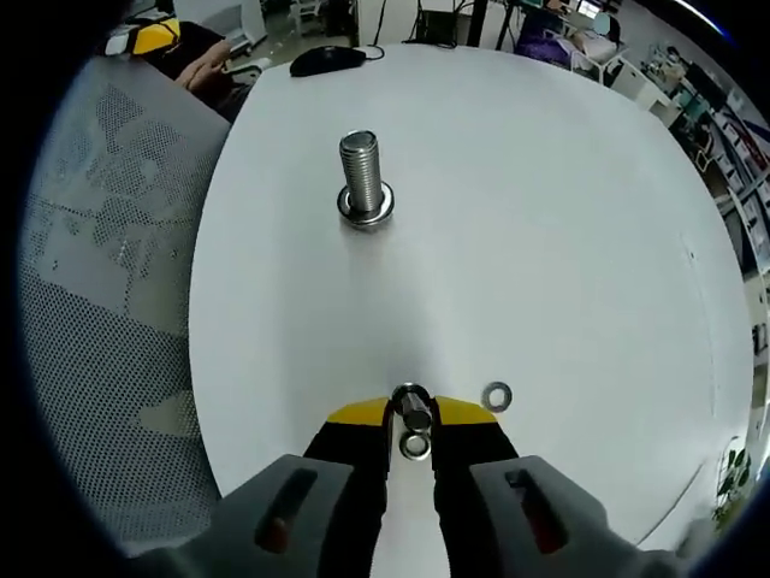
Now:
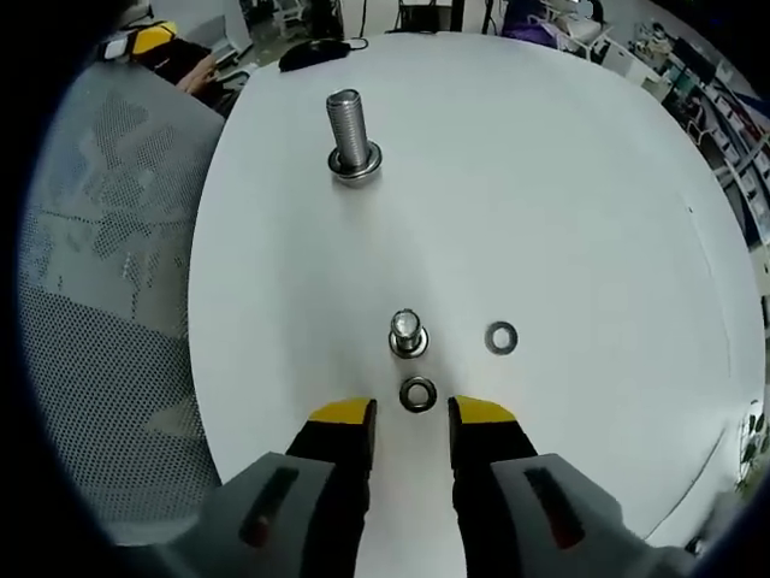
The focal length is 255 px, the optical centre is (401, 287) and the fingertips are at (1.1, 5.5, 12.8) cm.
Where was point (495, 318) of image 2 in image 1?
[492, 377]
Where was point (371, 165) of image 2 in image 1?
[383, 211]
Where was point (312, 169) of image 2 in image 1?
[319, 196]
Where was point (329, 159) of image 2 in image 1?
[338, 198]
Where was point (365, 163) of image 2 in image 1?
[377, 209]
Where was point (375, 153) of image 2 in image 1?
[388, 197]
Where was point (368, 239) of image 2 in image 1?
[376, 289]
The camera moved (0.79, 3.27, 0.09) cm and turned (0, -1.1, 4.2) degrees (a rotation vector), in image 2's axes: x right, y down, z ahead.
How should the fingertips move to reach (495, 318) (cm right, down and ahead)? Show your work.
Same point in image 1: (492, 377)
Lens distortion: too large to triangulate
Depth ≈ 13.7 cm
Right of the camera ≈ 5.3 cm
Down from the camera ≈ 1.8 cm
From the fingertips = (right, down, depth) - fingertips = (5.3, 1.8, 13.7) - (1.1, 5.5, 12.8) = (4.2, -3.7, 0.9) cm
Between the fingers? no
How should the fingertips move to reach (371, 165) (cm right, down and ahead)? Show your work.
Same point in image 1: (383, 211)
Lens distortion: too large to triangulate
Depth ≈ 15.2 cm
Right of the camera ≈ -2.0 cm
Down from the camera ≈ -8.0 cm
From the fingertips = (right, down, depth) - fingertips = (-2.0, -8.0, 15.2) - (1.1, 5.5, 12.8) = (-3.1, -13.5, 2.4) cm
Between the fingers? no
